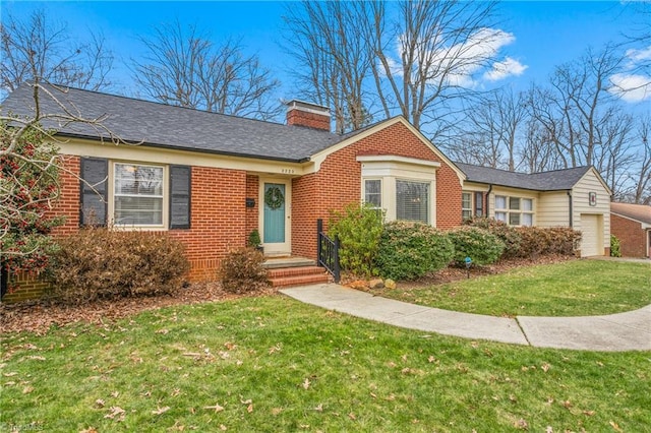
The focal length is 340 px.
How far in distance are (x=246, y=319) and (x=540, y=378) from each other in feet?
12.5

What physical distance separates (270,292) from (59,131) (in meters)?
5.10

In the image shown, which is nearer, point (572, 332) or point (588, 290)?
point (572, 332)

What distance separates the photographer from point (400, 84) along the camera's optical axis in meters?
21.3

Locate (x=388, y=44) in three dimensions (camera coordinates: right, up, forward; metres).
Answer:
(3.83, 10.55, 20.70)

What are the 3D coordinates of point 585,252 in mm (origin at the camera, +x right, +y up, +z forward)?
(12660, -1759, 16484)

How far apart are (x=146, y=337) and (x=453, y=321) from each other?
4.36 m

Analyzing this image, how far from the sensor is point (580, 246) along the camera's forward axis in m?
15.8

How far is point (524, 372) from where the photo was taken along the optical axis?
11.7 feet

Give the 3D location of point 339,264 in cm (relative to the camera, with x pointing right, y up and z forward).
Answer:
(35, -122, 854)

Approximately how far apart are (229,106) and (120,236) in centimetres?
1734

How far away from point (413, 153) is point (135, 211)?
8.17 m

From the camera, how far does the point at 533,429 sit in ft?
8.84

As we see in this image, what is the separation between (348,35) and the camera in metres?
21.0

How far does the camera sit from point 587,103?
26.7 metres

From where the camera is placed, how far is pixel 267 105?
73.8 ft

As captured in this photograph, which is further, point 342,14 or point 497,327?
point 342,14

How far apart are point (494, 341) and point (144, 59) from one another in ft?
71.2

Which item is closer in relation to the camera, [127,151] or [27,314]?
[27,314]

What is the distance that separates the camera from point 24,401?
2875mm

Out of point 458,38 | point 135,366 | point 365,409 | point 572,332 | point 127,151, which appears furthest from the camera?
point 458,38

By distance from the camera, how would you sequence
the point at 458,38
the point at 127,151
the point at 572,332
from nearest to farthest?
1. the point at 572,332
2. the point at 127,151
3. the point at 458,38

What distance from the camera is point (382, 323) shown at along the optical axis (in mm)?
5121
